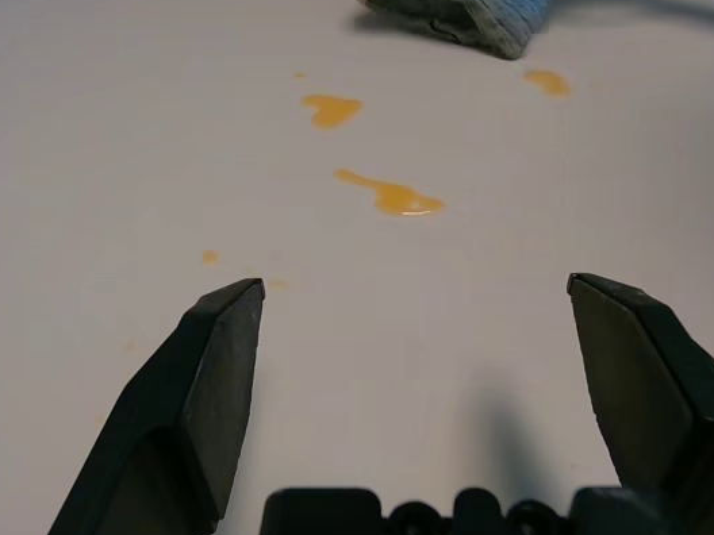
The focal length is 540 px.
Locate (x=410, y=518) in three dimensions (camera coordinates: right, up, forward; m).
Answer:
(0.006, -0.030, 0.063)

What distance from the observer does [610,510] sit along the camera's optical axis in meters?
0.060

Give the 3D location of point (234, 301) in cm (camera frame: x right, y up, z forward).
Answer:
(-2.4, -0.7, 10.6)

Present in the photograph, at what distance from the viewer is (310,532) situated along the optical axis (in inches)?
2.37

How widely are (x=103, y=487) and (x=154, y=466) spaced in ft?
0.033

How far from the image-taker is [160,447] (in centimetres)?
7.8

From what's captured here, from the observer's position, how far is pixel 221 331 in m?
0.096

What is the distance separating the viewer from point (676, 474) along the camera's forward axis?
80 mm

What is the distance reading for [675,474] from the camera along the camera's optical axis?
80 mm

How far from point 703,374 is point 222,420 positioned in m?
0.079

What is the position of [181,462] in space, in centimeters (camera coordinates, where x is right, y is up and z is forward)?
(-2.6, -2.9, 8.1)

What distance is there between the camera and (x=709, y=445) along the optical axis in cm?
7.5

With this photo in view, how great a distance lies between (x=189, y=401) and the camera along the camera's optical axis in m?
0.080

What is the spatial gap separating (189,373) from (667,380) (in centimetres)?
7.5

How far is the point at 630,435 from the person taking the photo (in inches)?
3.68
